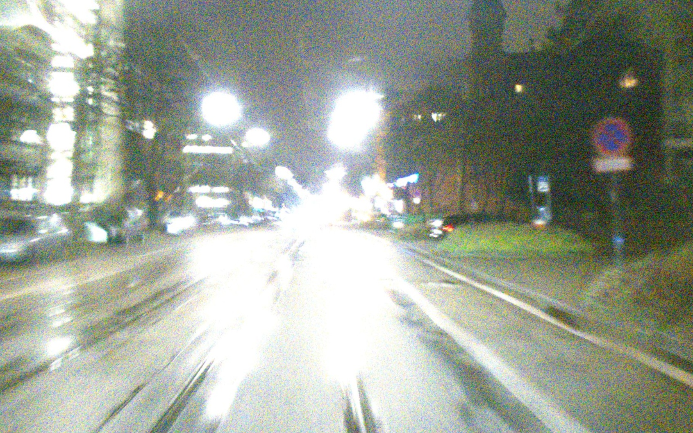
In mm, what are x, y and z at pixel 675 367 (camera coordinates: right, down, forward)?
(3427, 1502, 6941)

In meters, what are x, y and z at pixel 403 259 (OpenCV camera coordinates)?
(1.88, 1.35, 21.89)

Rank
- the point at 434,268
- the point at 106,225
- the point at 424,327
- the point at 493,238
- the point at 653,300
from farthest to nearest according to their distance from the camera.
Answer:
the point at 106,225 → the point at 493,238 → the point at 434,268 → the point at 653,300 → the point at 424,327

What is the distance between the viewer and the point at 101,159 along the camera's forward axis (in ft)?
168

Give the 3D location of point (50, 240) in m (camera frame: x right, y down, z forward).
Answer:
(-9.13, 0.72, 20.33)

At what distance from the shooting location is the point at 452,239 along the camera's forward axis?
24.2m

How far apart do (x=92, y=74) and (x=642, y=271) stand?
2065 cm

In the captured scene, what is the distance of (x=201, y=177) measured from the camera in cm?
5545

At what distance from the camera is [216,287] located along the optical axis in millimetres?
13181

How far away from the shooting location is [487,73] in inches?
1489

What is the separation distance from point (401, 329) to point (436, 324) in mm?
807

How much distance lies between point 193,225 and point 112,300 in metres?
28.4

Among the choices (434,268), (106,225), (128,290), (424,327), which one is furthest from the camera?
(106,225)

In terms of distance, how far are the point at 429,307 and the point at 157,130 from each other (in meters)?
26.9

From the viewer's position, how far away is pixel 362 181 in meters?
72.7

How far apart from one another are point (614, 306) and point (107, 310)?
7663 mm

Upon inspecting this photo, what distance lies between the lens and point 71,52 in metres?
23.2

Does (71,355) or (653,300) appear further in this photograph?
(653,300)

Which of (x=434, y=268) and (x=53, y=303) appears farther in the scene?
(x=434, y=268)

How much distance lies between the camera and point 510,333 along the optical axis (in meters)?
8.50

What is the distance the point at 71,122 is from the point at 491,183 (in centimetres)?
5189

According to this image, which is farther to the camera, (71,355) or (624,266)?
(624,266)

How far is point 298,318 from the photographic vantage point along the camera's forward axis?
9580 millimetres
